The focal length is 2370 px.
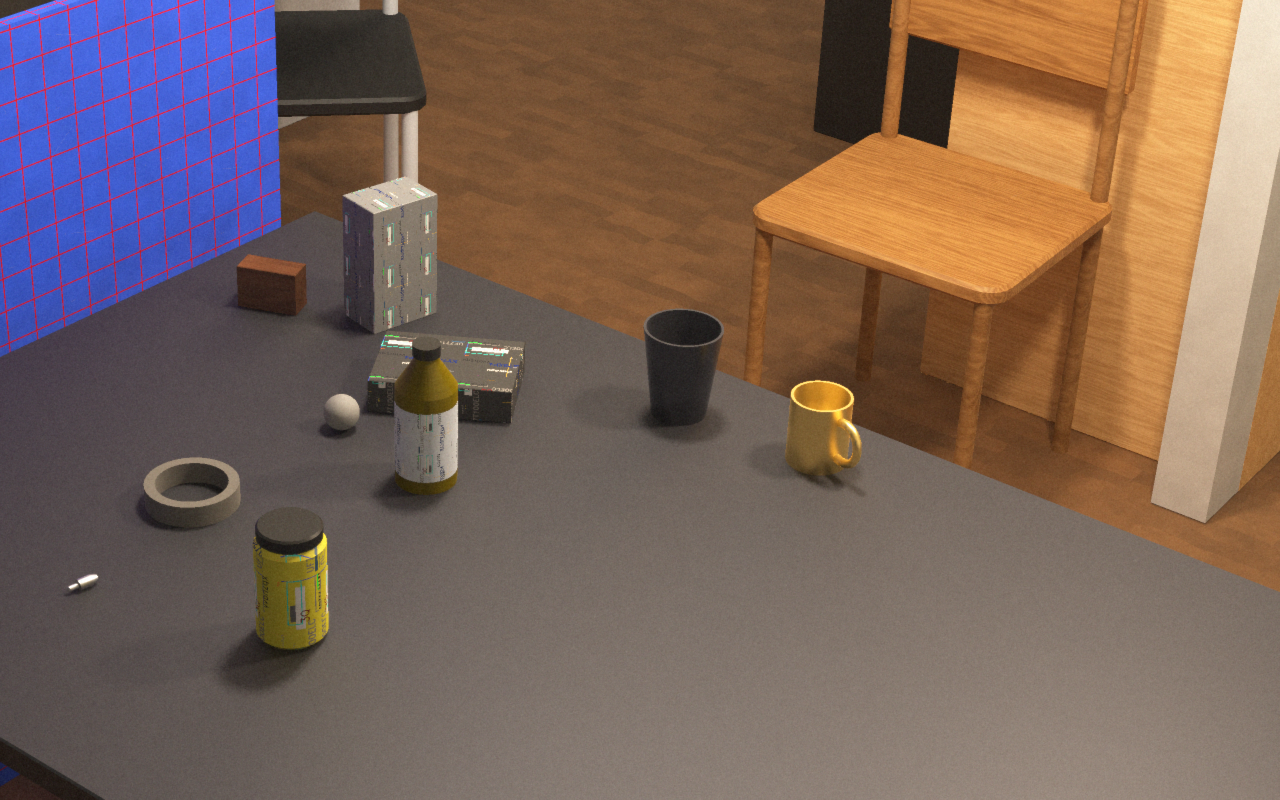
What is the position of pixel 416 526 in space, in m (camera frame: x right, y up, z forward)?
(-0.232, -0.131, 2.453)

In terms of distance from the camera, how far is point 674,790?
2103mm

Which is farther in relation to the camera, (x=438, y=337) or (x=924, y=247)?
(x=924, y=247)

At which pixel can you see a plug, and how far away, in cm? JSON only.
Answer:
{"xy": [83, 582], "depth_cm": 232.0}

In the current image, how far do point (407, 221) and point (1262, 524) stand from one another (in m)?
1.670

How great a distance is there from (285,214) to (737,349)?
3.217 ft

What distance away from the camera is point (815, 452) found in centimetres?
256.4

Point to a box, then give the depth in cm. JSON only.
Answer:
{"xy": [390, 254], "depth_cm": 277.2}

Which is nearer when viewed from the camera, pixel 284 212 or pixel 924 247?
pixel 924 247

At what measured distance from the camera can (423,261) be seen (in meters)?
2.812

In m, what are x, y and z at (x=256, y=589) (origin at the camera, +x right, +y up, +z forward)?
(-0.362, -0.179, 2.237)

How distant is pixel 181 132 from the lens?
2945 mm

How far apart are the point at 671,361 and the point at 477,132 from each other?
2.452m

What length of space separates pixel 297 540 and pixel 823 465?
642 millimetres

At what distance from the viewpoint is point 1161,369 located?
12.653ft

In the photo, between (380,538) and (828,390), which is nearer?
(380,538)

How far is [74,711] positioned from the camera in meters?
2.160

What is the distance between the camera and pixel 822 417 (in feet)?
8.339

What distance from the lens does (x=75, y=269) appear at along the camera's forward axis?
113.16 inches
